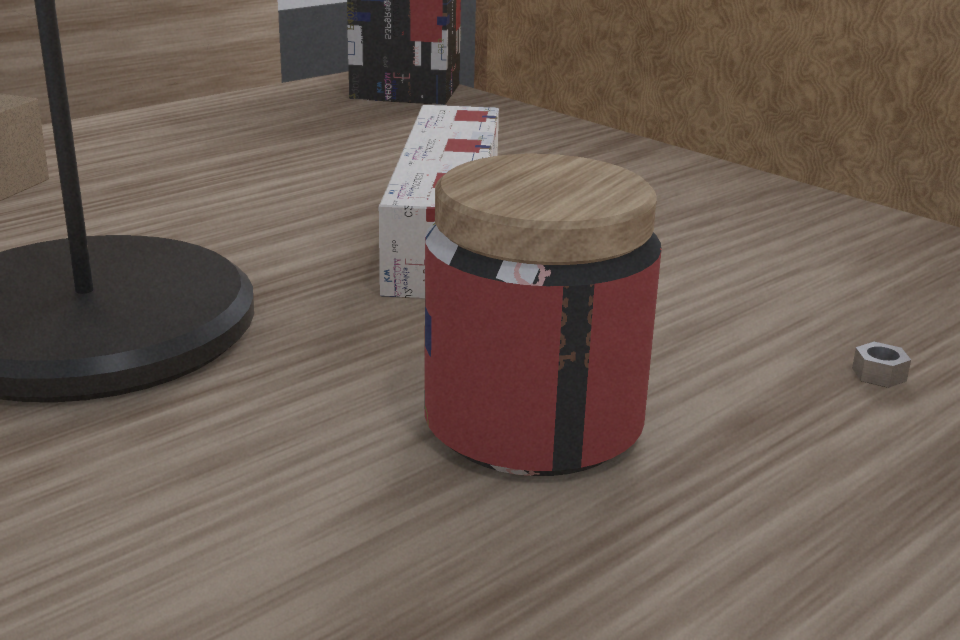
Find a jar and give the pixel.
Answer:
(539, 311)

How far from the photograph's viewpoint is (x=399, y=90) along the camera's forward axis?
2.804ft

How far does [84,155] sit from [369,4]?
0.236 metres

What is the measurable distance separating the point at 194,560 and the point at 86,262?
181mm

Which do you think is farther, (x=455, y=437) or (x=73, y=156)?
(x=73, y=156)

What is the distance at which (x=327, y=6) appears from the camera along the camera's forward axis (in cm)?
585.4

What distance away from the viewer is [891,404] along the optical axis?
0.455 m

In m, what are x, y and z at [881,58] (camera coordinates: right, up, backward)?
(0.273, 0.178, -0.781)

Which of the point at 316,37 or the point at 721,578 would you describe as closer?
the point at 721,578

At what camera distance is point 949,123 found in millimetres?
759

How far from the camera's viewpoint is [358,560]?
0.356 m

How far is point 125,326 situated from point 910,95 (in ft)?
1.820

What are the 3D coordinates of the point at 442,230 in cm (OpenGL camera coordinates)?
(-1.3, 3.0, -38.5)

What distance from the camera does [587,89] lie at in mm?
984

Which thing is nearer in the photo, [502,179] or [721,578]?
[721,578]

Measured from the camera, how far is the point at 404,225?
521 mm

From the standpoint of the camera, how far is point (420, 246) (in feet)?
1.721

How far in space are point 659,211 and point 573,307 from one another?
300 mm
